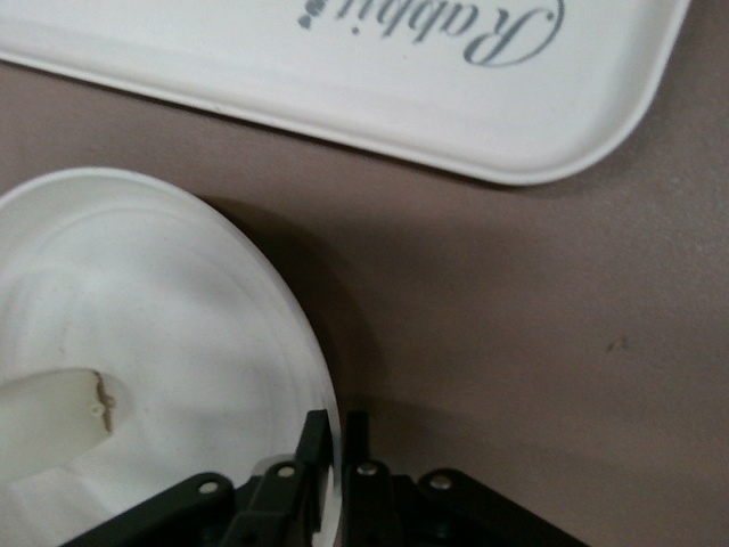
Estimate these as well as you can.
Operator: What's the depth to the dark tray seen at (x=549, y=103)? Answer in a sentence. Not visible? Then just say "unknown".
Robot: unknown
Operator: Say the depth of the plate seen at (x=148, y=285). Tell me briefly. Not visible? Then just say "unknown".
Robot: 0.180 m.
